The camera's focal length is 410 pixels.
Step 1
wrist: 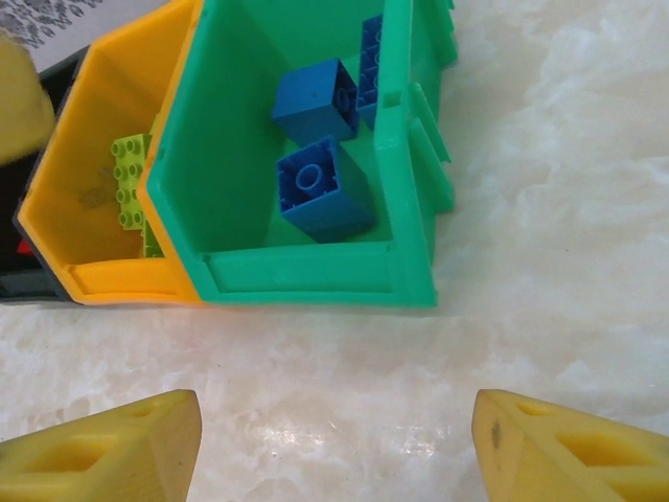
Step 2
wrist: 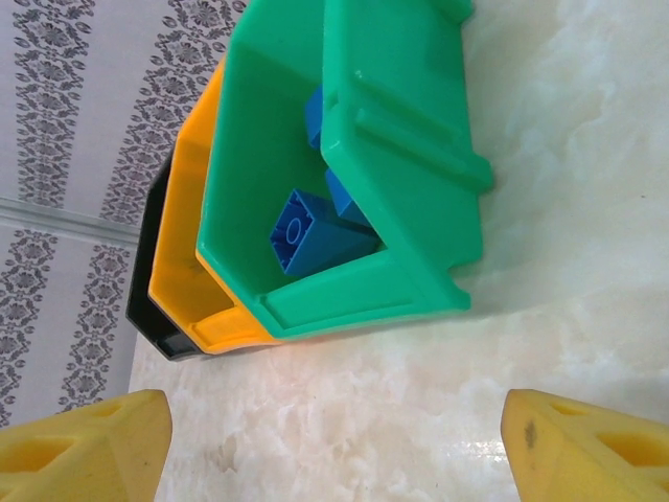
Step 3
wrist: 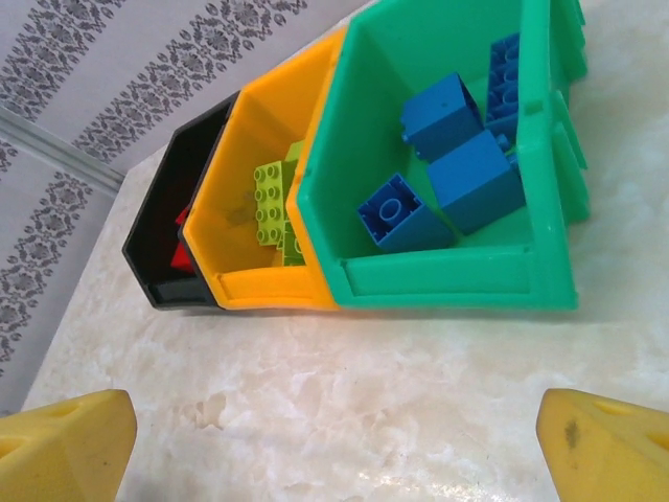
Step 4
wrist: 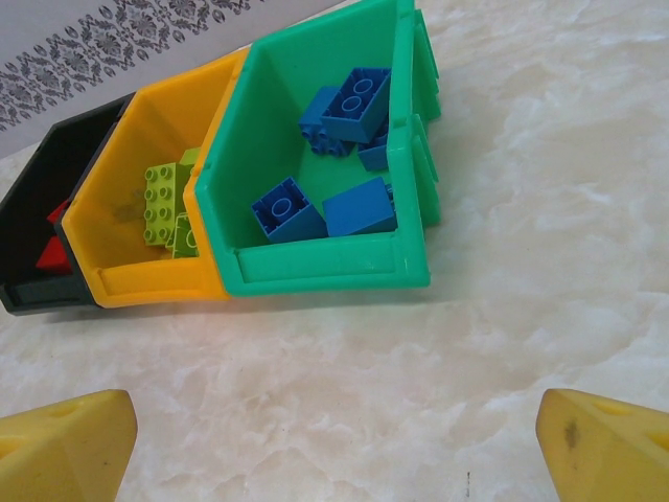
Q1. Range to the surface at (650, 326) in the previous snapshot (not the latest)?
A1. About 16.0 cm from the camera.

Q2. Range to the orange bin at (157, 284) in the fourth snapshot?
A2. Estimated at 27.1 cm.

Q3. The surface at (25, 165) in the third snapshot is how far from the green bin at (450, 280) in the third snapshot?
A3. It's about 84.9 cm.

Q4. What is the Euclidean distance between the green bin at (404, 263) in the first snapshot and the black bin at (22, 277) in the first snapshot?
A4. Roughly 29.5 cm.

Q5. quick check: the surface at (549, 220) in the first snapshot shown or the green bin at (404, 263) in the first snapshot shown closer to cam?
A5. Closer: the green bin at (404, 263) in the first snapshot shown

